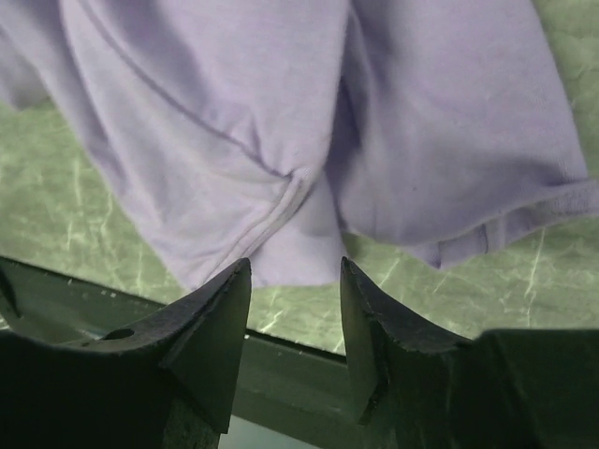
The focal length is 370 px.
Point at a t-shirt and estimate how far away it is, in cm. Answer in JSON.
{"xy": [282, 112], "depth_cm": 13.7}
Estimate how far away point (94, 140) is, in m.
0.181
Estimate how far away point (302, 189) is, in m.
0.157
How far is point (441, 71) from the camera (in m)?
0.131
